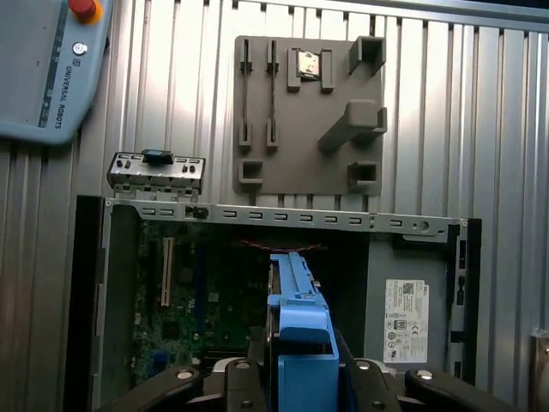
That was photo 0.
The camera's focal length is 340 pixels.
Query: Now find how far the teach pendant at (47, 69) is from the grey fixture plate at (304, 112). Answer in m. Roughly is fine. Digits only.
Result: 0.33
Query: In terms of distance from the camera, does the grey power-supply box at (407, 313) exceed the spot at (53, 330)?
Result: No
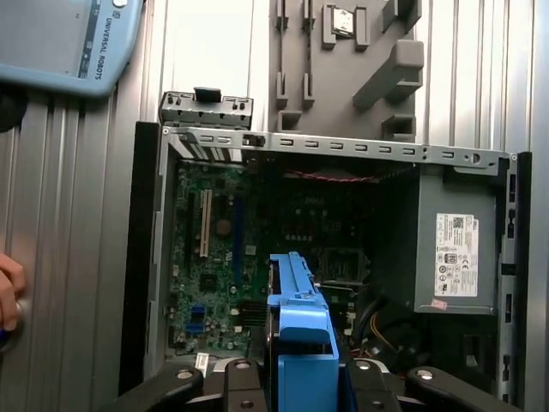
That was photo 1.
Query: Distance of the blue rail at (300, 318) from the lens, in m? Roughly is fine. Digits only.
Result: 0.12
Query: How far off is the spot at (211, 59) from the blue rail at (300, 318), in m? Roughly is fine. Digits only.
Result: 0.43
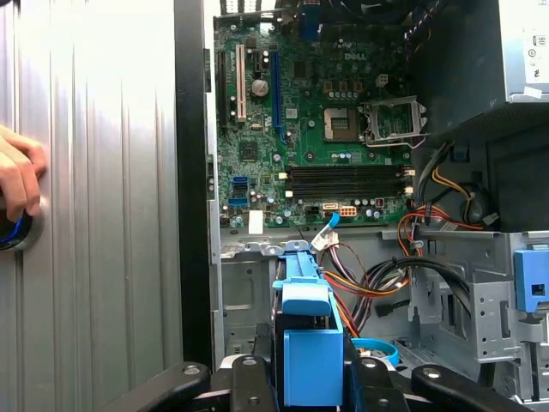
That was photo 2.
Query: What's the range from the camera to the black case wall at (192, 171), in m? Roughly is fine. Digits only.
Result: 0.23
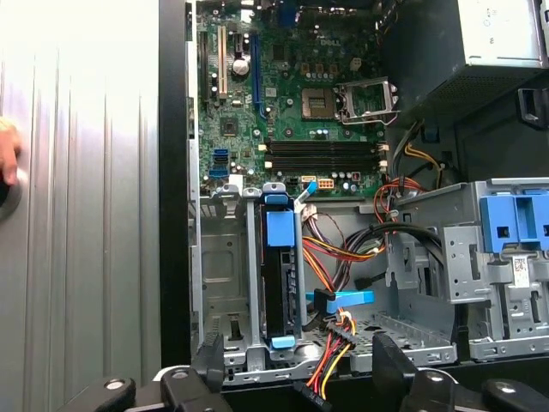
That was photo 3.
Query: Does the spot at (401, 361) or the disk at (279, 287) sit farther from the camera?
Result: disk at (279, 287)
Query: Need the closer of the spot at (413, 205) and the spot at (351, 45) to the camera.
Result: spot at (413, 205)
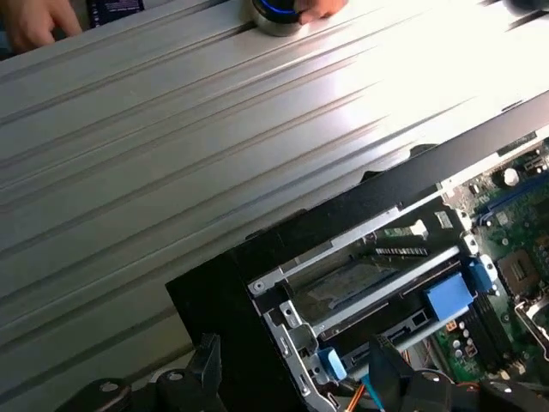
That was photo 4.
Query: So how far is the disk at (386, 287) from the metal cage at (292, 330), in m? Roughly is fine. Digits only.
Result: 0.06
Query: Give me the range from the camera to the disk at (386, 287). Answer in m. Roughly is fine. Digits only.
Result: 0.20
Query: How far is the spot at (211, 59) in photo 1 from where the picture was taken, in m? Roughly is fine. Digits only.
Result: 0.46
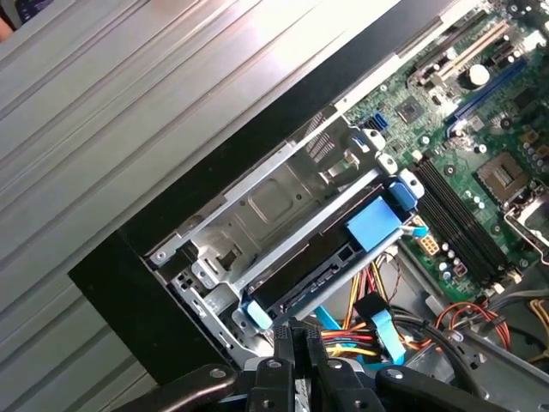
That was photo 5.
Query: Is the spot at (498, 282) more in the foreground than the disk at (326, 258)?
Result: No
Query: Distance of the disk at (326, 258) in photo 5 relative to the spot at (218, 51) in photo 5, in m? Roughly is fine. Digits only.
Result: 0.26
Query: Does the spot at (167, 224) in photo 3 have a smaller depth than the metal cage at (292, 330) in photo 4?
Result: No
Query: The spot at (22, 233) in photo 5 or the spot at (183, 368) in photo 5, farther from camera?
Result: spot at (22, 233) in photo 5
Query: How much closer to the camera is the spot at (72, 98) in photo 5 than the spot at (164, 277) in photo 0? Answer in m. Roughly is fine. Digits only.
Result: 0.08
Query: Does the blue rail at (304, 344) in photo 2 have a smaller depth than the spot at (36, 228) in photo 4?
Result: Yes
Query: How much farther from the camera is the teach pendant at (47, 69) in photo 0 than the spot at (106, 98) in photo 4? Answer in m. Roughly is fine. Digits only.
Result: 0.08
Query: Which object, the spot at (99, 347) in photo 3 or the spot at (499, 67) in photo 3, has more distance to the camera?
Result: spot at (99, 347) in photo 3
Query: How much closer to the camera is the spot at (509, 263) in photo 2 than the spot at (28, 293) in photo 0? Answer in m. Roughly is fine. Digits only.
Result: 0.18
